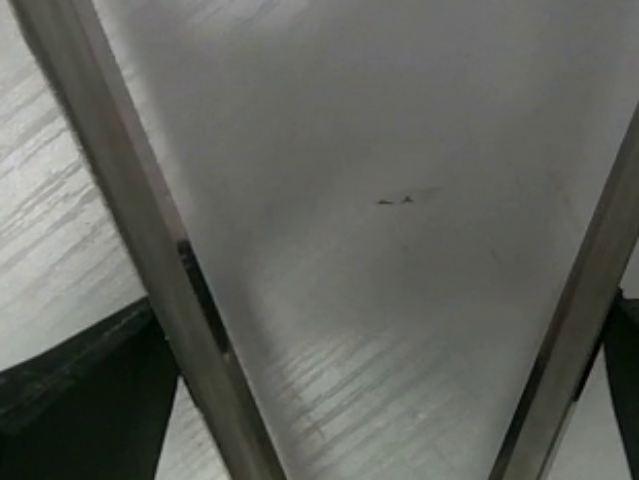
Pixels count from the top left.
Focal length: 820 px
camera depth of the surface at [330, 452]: 16 centimetres
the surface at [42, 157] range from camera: 15 centimetres
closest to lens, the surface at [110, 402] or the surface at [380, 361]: the surface at [110, 402]
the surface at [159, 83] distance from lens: 14 centimetres
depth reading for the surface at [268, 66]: 14 centimetres
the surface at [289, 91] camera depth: 14 centimetres
